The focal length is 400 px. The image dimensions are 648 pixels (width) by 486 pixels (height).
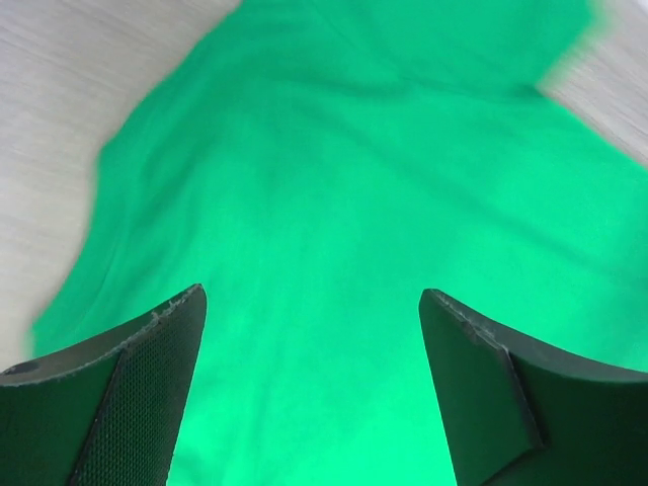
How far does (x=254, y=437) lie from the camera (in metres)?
0.337

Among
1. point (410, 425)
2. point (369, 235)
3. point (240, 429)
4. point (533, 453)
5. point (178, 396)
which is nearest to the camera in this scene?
point (533, 453)

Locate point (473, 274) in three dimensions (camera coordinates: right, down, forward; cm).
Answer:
(13.0, 2.6, 34.7)

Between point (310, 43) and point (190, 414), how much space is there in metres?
0.287

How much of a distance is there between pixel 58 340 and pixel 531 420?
295mm

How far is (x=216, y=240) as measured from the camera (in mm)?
276

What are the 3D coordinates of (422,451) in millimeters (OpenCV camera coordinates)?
(99, 209, 400)

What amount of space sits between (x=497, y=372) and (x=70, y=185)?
0.838ft

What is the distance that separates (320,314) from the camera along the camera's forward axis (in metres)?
0.316

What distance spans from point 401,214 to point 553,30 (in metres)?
0.179

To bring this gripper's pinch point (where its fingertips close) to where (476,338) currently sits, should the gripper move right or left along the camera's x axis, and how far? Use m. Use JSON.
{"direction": "right", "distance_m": 0.041}

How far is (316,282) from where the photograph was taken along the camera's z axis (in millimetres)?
307

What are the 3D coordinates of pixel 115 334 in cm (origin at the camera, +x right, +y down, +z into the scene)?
(-5.1, 2.2, 9.7)

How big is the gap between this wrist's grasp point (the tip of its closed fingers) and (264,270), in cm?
14.8

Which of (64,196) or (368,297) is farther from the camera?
(368,297)

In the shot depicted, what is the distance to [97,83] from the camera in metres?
0.229

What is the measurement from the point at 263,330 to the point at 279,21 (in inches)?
8.45

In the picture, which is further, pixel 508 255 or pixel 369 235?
pixel 508 255

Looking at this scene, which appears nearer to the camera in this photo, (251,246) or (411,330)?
(251,246)

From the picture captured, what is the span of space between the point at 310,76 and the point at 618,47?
0.844ft

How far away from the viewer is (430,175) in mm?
307

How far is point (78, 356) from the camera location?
0.081 m

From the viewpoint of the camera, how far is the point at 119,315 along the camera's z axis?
0.272 m

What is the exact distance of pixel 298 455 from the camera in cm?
35.7

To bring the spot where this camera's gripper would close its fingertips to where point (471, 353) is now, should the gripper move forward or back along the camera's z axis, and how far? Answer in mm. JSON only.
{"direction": "back", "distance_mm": 47}

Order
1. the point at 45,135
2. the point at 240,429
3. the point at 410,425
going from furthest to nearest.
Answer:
the point at 410,425 → the point at 240,429 → the point at 45,135

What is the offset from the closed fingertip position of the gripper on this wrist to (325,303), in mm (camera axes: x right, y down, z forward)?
(4, 28, 165)
